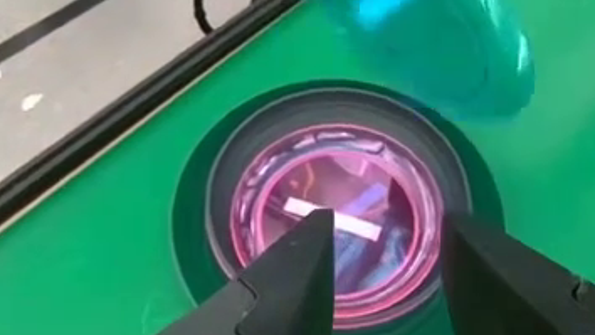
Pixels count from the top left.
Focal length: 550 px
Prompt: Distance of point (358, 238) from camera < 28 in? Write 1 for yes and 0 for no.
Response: 1

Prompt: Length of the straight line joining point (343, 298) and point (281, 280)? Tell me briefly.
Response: I'd say 12.2 in.

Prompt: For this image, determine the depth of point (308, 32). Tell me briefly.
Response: 21.9 in from the camera.

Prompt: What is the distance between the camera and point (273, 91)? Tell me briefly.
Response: Around 18.2 in.

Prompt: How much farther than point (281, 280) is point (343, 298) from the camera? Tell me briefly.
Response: The gap is 11.8 in.

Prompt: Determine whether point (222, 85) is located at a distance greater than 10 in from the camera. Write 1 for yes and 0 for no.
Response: 1

